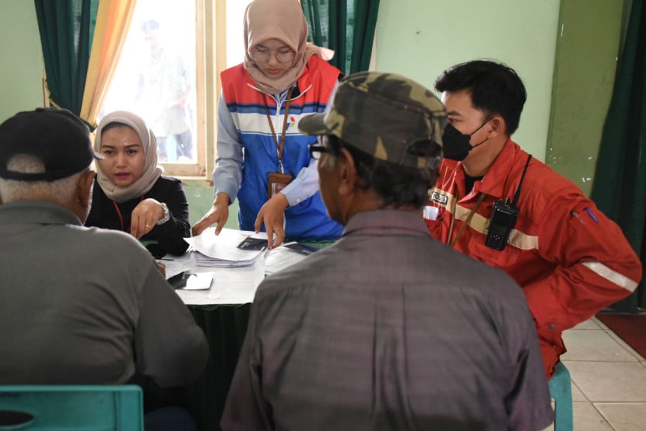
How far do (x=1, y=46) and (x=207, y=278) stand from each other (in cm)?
300

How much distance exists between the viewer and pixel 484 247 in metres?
1.63

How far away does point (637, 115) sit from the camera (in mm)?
3438

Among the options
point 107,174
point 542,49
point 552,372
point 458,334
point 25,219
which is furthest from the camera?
point 542,49

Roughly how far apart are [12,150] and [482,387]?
3.20 feet

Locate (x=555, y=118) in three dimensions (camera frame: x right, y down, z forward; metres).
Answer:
(1.56, -0.65, 3.58)

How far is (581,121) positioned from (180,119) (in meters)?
2.77

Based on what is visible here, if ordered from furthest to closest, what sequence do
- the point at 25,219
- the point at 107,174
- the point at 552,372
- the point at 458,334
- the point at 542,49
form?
1. the point at 542,49
2. the point at 107,174
3. the point at 552,372
4. the point at 25,219
5. the point at 458,334

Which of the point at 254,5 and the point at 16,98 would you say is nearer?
the point at 254,5

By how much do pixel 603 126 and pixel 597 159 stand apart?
0.73 ft

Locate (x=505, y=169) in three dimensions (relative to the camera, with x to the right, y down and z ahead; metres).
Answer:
(0.54, -0.13, 1.58)

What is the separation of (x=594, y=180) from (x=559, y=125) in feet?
1.43

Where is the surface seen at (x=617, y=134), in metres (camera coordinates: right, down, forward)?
(1.92, -0.53, 3.49)

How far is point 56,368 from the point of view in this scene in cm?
97

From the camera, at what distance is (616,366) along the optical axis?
295 cm

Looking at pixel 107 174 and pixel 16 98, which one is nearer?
pixel 107 174

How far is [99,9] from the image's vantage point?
3.47m

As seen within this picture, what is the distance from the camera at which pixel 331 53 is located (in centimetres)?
245

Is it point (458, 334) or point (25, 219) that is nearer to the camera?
point (458, 334)

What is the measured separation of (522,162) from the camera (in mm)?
1573

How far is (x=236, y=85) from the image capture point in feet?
7.51

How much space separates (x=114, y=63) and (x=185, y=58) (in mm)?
475

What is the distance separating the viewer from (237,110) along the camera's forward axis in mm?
2297
